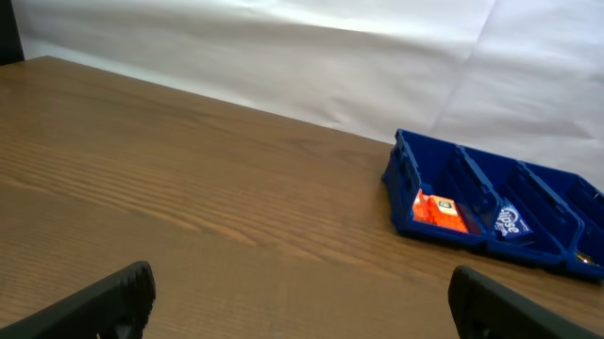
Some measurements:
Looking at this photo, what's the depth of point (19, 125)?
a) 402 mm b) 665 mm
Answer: a) 402 mm
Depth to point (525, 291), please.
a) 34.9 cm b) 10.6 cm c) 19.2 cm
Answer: a) 34.9 cm
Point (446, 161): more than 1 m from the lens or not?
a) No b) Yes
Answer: a) No
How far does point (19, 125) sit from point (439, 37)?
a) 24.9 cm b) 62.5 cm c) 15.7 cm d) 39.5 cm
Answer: b) 62.5 cm
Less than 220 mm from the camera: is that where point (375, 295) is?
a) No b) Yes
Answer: a) No
